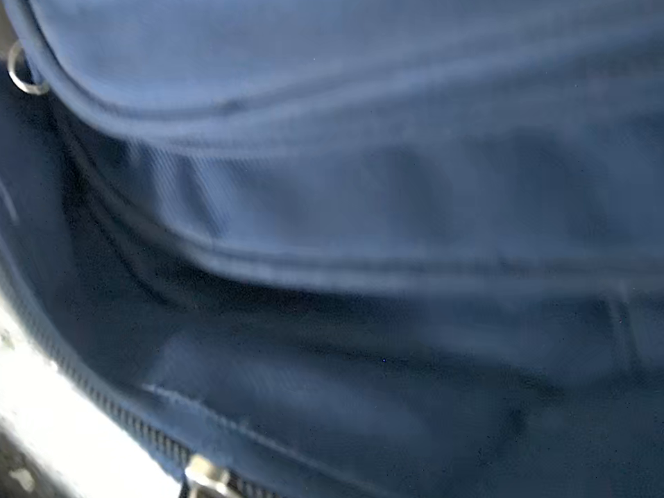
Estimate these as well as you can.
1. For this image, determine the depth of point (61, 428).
17.7 cm
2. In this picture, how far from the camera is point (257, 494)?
8.0 cm
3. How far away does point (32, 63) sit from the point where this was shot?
9.5 cm
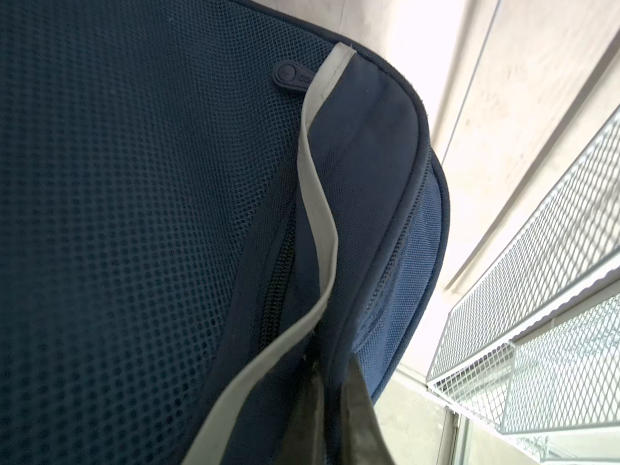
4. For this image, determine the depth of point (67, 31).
7.6 cm
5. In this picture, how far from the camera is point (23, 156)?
6.6 cm
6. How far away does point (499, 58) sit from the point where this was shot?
17.0 cm
